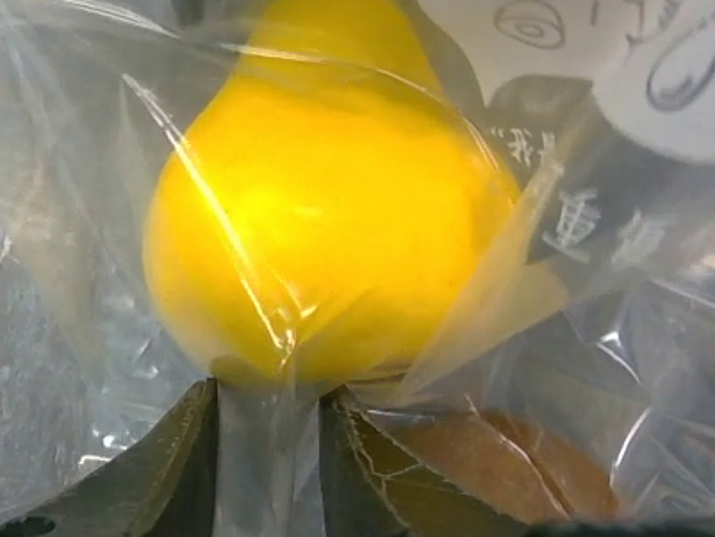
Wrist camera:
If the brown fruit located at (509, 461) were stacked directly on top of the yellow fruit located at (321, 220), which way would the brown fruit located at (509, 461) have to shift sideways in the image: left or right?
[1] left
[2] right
1
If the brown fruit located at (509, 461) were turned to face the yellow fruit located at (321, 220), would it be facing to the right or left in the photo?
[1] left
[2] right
1
